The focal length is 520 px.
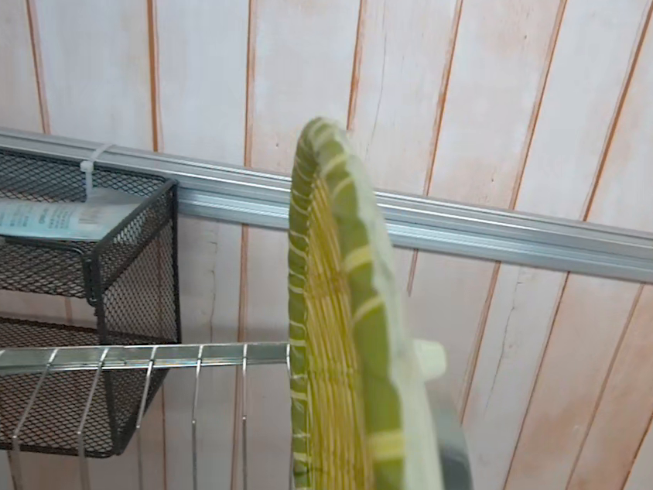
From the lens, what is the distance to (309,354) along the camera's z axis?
198 millimetres

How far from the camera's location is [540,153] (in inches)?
15.34

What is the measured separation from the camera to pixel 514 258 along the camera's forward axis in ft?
1.336

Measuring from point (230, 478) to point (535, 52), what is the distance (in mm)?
466

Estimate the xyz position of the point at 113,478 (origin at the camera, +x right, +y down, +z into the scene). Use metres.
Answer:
(-0.199, 0.213, 0.560)

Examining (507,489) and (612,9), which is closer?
(612,9)

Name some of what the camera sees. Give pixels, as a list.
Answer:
- dish rack (29, 356)
- woven yellow-green plate (343, 387)

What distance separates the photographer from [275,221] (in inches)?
15.66

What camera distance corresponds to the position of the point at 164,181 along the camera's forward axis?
0.380 metres

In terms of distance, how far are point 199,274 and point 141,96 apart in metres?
0.135

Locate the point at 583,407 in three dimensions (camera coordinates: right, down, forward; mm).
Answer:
(259, 155, 481)

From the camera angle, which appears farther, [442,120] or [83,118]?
[83,118]

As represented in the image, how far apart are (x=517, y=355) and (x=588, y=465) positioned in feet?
0.534

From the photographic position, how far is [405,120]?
39.5 centimetres

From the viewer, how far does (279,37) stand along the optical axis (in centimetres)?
38.3

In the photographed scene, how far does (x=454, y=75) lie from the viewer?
377 millimetres

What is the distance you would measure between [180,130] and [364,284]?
0.370m

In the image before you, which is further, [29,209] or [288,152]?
[288,152]
